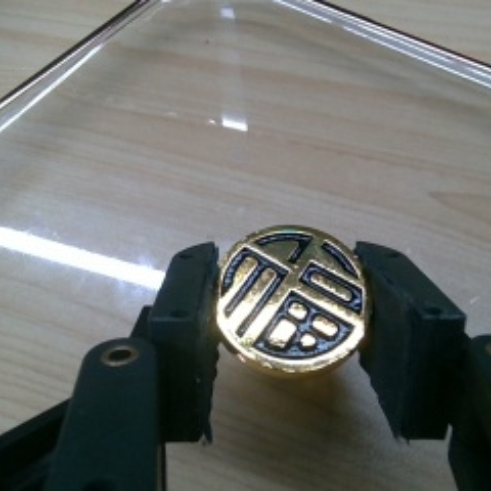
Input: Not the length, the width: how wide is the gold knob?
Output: Roughly 2.9 cm
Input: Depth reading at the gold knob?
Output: Roughly 8.5 cm
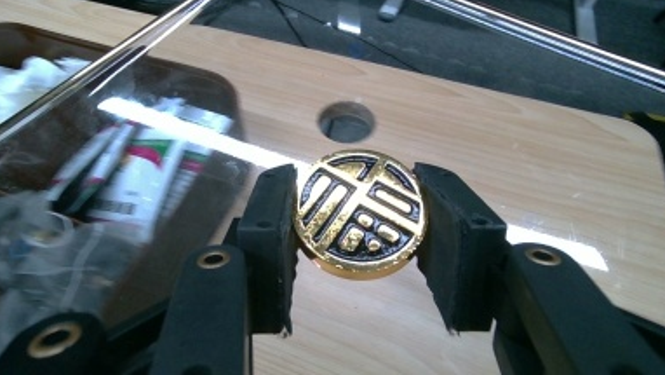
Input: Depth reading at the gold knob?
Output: Roughly 8.6 cm
